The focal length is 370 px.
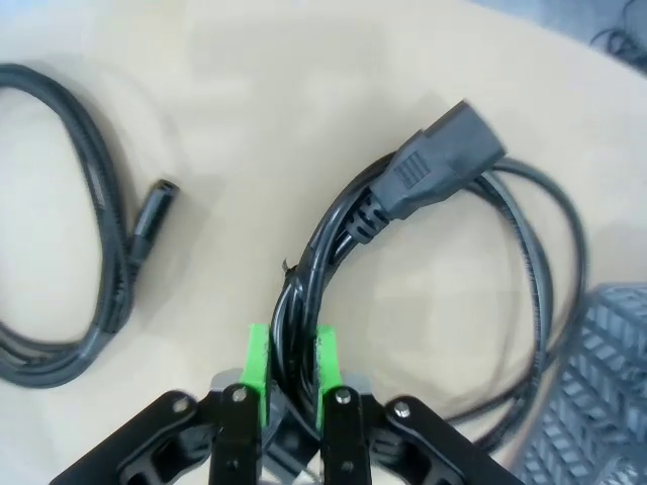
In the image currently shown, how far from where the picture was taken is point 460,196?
15.0cm

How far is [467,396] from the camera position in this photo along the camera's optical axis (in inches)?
7.28

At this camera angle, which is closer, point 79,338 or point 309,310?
point 309,310

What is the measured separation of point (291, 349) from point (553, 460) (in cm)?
18.0

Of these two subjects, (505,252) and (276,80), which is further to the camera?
(505,252)

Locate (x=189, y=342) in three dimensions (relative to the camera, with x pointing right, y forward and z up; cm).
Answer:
(-6.4, 16.3, -4.3)

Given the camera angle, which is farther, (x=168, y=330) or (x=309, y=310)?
(x=168, y=330)

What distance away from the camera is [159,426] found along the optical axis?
0.267 ft

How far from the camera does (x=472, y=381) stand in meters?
0.182

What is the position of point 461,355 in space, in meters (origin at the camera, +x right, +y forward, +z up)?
(0.071, 0.175, -0.054)

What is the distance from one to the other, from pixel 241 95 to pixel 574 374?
224mm

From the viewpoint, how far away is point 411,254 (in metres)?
0.157

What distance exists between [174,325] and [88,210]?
6.7 centimetres

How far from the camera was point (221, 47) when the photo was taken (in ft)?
0.413

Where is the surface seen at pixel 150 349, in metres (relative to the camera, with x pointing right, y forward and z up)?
(-0.086, 0.163, -0.048)

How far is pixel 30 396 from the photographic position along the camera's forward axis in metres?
0.171

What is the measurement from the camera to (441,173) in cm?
11.9

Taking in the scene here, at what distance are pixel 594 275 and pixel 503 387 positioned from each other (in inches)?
3.29

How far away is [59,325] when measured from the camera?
157 millimetres

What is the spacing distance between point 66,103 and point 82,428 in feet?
0.629

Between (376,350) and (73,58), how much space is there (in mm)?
197
